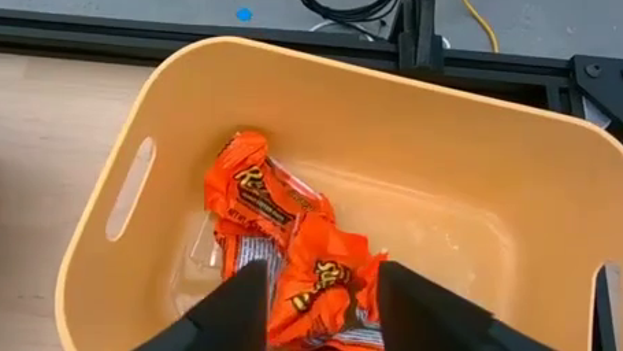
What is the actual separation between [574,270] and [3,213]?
29.2 centimetres

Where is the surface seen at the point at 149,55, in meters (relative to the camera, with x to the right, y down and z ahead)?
(-0.100, -0.074, 0.270)

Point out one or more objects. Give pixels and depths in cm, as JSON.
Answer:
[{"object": "yellow bin", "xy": [500, 154], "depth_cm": 20.9}]

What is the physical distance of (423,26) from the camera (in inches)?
10.42

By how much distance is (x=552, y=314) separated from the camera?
7.93 inches

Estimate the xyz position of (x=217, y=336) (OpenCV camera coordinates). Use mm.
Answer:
(-14, 24, 65)

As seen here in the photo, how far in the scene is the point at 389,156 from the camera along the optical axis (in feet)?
0.76

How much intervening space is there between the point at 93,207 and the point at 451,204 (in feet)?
0.59

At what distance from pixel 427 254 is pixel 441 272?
1.1cm

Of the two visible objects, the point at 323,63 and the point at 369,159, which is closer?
the point at 323,63

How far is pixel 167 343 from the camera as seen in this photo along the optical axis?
0.204 ft

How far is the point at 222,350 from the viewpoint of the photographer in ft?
0.20

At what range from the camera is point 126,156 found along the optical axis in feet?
0.57

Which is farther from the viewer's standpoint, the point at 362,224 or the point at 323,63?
the point at 362,224

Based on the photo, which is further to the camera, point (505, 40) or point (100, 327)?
point (505, 40)

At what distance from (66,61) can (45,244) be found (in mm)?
121

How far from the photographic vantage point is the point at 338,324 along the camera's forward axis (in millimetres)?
193

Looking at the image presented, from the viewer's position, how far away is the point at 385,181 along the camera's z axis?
0.816ft
